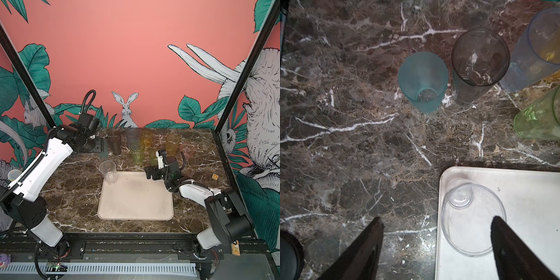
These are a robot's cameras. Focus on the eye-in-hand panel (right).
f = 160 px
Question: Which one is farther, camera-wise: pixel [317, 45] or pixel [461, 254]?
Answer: pixel [317, 45]

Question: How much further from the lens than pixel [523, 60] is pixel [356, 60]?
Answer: ~153 mm

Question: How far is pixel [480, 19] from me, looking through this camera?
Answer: ~359 mm

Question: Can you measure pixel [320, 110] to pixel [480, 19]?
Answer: ~426 mm

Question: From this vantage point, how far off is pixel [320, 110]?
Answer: ~385 mm

